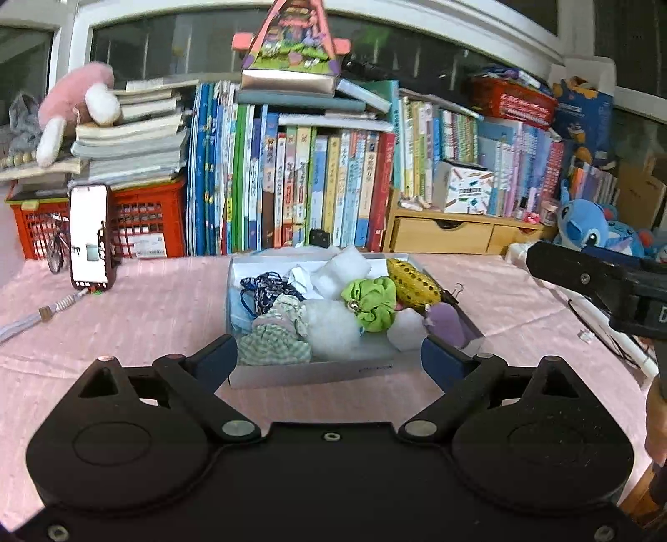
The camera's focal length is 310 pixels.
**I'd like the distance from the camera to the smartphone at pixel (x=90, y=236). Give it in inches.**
14.2 in

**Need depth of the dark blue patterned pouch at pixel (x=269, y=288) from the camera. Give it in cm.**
38.7 cm

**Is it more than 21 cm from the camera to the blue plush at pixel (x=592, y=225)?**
yes

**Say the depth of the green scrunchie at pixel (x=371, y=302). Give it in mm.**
348 mm

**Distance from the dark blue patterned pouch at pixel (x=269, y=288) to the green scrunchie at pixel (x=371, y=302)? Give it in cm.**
13.0 cm

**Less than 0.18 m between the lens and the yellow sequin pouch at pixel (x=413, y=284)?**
no

